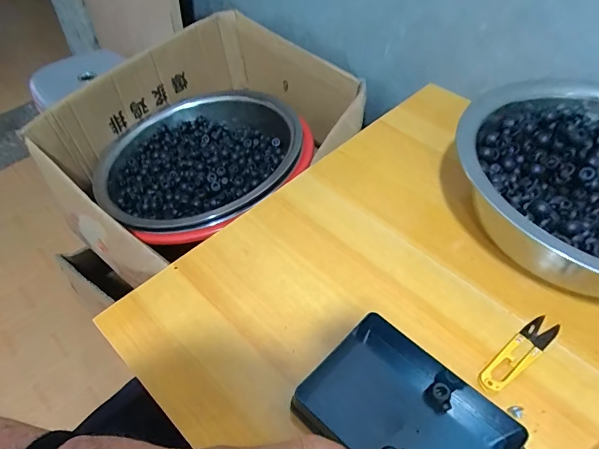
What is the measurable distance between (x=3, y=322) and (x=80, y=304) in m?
0.18

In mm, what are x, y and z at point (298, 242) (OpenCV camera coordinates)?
(-2, 20, 458)

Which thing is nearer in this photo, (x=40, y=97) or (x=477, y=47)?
(x=477, y=47)

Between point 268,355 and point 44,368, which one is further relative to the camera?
point 44,368

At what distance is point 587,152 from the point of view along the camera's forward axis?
49.2cm

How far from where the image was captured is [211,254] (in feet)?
1.43

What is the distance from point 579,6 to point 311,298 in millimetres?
442

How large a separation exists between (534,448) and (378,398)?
12.7 centimetres

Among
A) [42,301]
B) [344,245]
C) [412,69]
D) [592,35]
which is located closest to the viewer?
[344,245]

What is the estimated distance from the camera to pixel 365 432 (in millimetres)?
330

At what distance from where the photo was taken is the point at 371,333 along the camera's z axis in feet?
1.21

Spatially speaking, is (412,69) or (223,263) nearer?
(223,263)

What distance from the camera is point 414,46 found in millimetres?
660

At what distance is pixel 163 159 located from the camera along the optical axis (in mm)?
700

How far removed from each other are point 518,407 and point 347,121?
17.44 inches

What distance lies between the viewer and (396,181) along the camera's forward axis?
524mm

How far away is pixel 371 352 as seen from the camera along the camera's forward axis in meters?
0.36

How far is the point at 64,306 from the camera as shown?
90.1cm

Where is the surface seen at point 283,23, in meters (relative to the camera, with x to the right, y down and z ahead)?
(-0.034, -0.383, 0.815)

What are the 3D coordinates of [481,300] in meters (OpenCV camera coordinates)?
(0.179, 0.077, 0.430)

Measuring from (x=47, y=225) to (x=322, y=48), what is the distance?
83.9 cm

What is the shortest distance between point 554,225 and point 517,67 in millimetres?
264

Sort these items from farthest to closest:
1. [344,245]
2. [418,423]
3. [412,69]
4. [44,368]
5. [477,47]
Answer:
[44,368], [412,69], [477,47], [344,245], [418,423]
